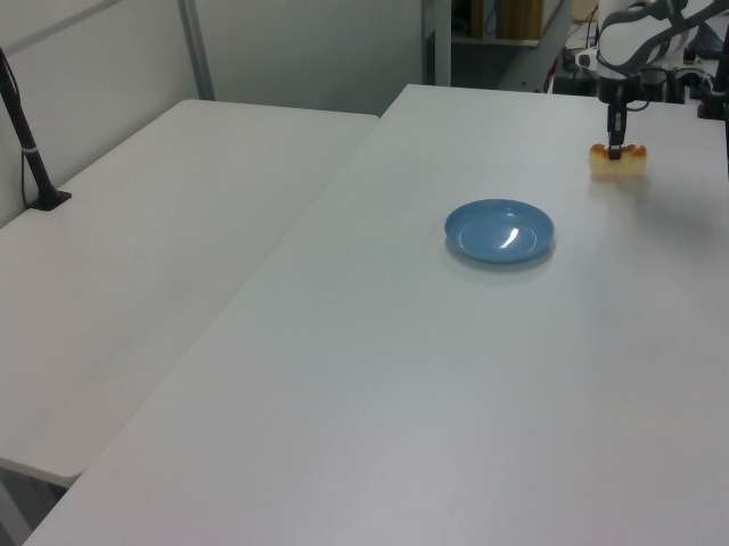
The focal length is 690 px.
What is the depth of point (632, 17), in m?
1.101
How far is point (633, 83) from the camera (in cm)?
129.0
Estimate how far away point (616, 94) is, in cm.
130.2
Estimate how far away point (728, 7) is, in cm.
99.7
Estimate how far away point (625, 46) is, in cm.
111.9
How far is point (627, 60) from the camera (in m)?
1.134
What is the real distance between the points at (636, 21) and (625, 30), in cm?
2.0
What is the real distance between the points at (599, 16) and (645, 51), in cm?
17.2
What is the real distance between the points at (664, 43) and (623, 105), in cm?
18.6
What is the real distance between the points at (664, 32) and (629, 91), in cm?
23.1
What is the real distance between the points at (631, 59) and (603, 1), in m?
0.161
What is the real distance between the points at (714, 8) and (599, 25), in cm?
27.0
